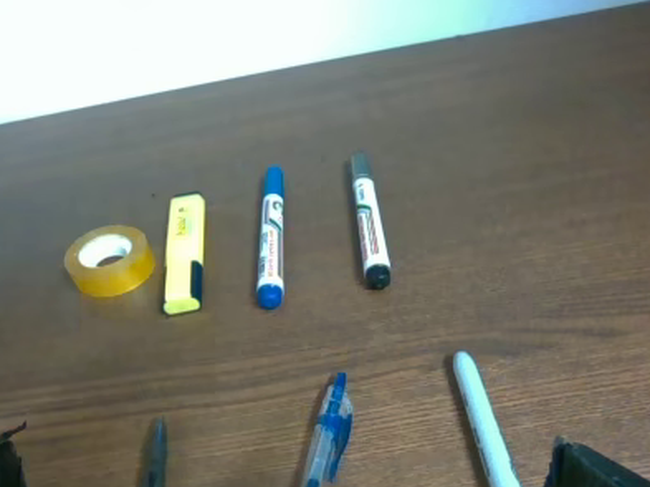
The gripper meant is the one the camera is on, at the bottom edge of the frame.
The tape roll is positioned to the gripper's left.
The z-distance from the camera to the tape roll is 0.347 m.
Measured along the approach axis, the fingertips are short of the yellow highlighter by 0.273 m.
To bring the tool in line with the yellow highlighter, nudge it left.
